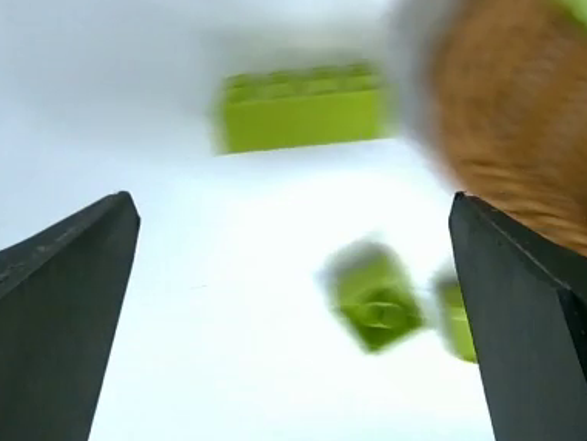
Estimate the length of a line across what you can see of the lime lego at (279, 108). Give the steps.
Actual size ~ 6.2 cm
Opposite edges: (214, 115), (386, 98)
Size in pixels = sqrt((386 - 214)**2 + (115 - 98)**2) = 173 px
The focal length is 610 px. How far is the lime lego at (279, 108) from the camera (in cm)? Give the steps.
Depth = focal length * actual size / size in pixels = 610 * 6.2 / 173 = 21.9 cm
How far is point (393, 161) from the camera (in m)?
0.254
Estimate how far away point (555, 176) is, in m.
0.252
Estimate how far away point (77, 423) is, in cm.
11.4
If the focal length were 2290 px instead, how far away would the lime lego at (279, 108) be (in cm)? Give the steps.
Depth = focal length * actual size / size in pixels = 2290 * 6.2 / 173 = 82.1 cm
